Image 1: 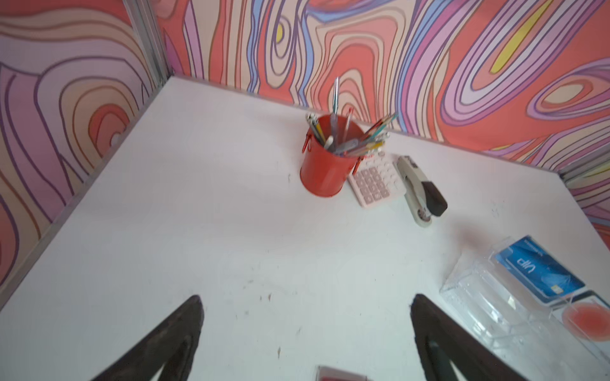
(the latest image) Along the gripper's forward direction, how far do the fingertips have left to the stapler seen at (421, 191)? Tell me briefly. Around 12.4 inches forward.
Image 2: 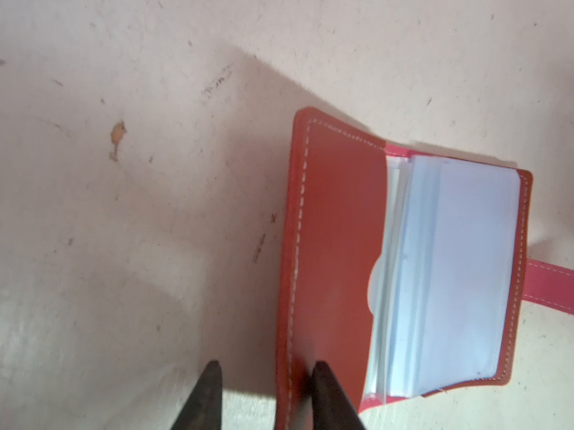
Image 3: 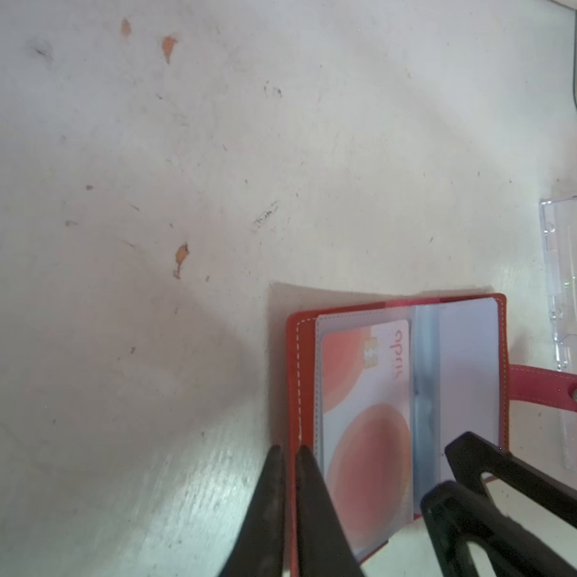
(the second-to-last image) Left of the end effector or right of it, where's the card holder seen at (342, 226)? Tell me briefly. My answer: right.
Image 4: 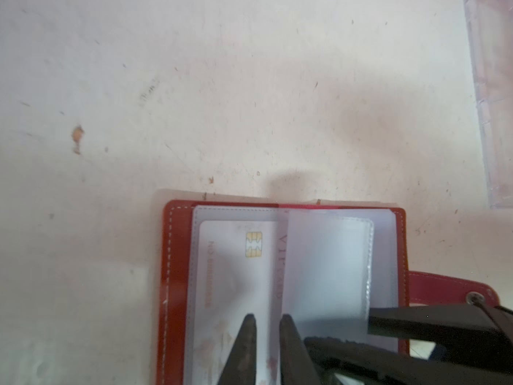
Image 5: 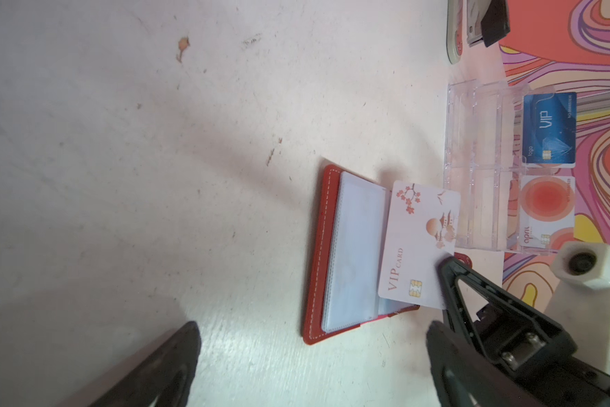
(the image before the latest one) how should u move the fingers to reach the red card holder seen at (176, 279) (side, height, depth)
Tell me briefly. Head 1.5 inches to the left, 0.3 inches up and 0.8 inches forward.
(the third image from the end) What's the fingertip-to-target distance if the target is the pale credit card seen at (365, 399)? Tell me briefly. 2.0 inches in a straight line.
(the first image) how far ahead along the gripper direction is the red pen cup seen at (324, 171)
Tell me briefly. Close to 10.6 inches.
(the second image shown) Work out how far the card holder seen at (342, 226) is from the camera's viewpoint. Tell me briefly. Looks like 4.3 inches.
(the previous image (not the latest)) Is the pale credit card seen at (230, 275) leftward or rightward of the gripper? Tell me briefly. Left, that's it.
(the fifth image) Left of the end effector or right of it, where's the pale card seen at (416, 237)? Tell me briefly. Confirmed: right.
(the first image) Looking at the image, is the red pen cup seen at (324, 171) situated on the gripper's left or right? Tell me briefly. Looks like right.
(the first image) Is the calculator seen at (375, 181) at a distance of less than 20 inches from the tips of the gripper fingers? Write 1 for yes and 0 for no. 1
